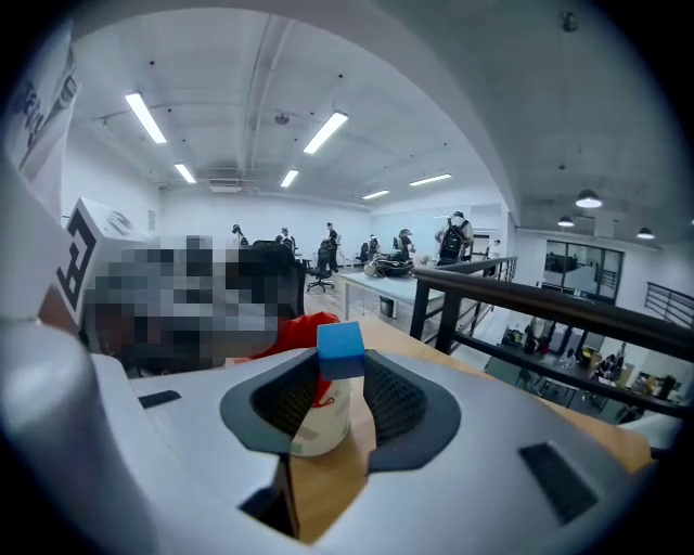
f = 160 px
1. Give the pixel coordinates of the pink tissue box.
can't see any pink tissue box
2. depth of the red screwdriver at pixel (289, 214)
no red screwdriver in view
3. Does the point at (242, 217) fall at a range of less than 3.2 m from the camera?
nope
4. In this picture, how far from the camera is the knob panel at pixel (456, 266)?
not found
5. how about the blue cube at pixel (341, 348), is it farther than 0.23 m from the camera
nope
